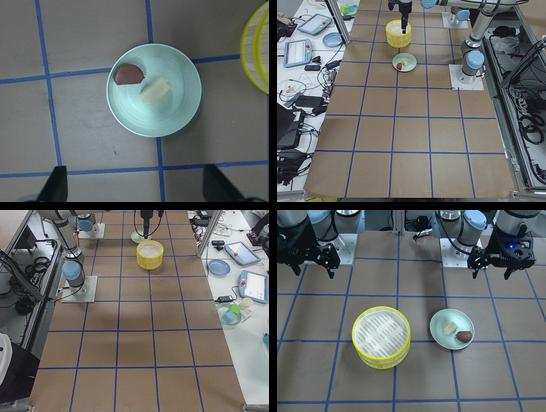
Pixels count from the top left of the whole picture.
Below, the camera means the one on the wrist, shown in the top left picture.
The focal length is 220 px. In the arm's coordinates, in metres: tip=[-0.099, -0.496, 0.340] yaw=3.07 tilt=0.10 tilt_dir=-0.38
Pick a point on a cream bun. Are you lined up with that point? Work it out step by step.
Cream bun: at (155, 90)
Where the gripper would land: (137, 103)
Error right in the image ~ 0.039 m
Error up in the image ~ 0.030 m
Image right, in the arm's axes = (cos(yaw), sin(yaw)) = (cos(3.07), sin(3.07)) = (-0.997, 0.072)
Image up, in the arm's axes = (-sin(yaw), cos(yaw)) = (-0.072, -0.997)
Move = error right * image right + error up * image up = 0.039 * (-0.997, 0.072) + 0.030 * (-0.072, -0.997) = (-0.041, -0.027) m
New position = tip + move = (-0.099, -0.496) + (-0.041, -0.027) = (-0.140, -0.523) m
Distance to move = sqrt((-0.041)**2 + (-0.027)**2) = 0.049 m
Lined up (within 0.02 m)? 0.049 >= 0.02, so no
